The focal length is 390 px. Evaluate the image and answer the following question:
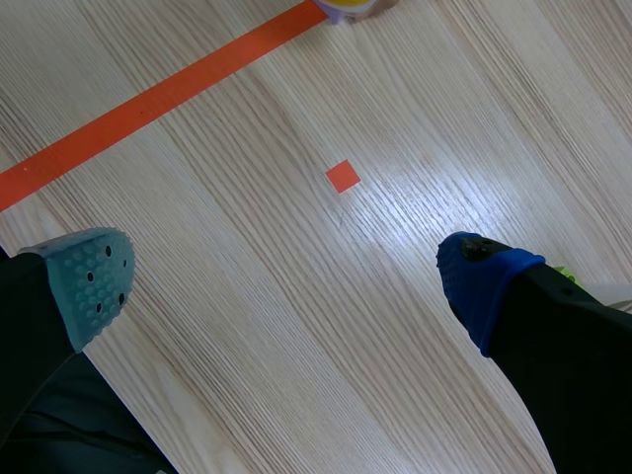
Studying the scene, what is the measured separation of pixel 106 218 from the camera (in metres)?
0.25

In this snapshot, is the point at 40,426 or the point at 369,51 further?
the point at 40,426

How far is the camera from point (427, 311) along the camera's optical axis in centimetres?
29.7

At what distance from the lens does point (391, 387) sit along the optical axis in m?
0.29

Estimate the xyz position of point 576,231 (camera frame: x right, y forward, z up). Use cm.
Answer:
(22.1, 33.2, 0.3)

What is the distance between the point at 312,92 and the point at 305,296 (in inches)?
6.03

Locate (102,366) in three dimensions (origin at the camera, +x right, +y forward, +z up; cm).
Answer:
(-14.2, 24.6, -8.5)

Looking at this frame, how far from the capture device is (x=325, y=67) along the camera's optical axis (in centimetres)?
29.6

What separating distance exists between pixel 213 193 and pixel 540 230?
0.877ft

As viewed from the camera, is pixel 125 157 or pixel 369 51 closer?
pixel 125 157

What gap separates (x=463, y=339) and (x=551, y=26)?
0.29m

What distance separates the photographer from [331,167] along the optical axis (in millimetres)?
290

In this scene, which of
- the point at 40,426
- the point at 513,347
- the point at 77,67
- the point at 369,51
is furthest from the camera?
the point at 40,426

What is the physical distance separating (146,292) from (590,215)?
366mm

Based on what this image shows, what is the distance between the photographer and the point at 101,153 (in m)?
0.26

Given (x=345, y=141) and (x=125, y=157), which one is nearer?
(x=125, y=157)

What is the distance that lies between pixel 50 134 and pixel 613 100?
1.523ft

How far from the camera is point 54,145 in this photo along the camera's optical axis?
0.25 meters

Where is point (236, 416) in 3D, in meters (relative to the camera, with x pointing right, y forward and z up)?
(-0.058, 0.261, -0.123)

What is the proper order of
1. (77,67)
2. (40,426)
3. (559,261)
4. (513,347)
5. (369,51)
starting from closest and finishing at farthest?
(513,347) < (77,67) < (369,51) < (559,261) < (40,426)

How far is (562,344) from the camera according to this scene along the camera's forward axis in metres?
0.07

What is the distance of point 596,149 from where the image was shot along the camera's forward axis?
1.130 ft

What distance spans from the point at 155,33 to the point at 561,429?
12.37 inches
